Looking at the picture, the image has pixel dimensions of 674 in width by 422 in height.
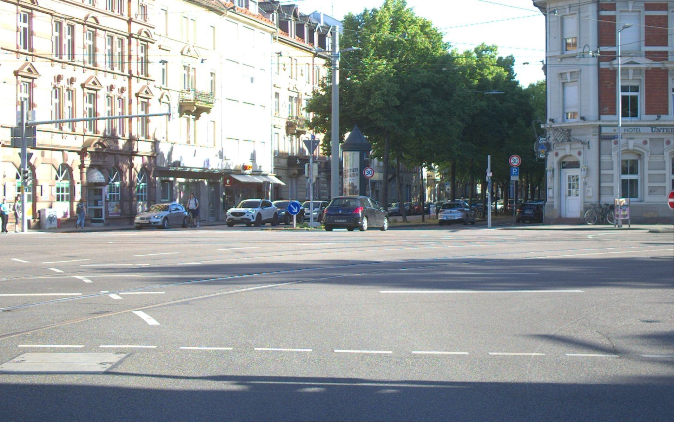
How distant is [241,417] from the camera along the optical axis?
309 inches

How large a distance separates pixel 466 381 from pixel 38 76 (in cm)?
5549

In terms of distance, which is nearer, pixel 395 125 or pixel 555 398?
pixel 555 398

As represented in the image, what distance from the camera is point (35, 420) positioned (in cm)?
750

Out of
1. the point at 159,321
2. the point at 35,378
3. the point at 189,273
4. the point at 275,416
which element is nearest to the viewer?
the point at 275,416

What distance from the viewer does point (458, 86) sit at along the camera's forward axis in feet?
226

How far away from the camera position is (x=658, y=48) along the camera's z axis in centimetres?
5746

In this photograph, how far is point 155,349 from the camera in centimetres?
1089

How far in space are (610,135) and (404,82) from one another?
13068 millimetres

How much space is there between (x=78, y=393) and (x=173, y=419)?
1.05m

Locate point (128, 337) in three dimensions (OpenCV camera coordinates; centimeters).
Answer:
(-200, 126, 1170)

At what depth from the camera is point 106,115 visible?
58.0 meters

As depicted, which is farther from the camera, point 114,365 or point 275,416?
point 114,365

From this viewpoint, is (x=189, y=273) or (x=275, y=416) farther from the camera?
(x=189, y=273)

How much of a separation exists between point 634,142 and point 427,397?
50.9 meters

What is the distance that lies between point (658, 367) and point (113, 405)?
191 inches

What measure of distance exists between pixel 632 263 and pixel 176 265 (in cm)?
875

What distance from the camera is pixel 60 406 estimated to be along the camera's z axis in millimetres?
8011

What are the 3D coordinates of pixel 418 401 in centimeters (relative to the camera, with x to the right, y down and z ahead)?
(59, 136, 851)

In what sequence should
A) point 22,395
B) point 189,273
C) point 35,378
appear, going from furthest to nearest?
point 189,273
point 35,378
point 22,395

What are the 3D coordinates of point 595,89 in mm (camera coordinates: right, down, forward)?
(12554, -5627, 57973)

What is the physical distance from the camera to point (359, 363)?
10271mm

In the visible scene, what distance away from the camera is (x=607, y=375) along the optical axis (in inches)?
387
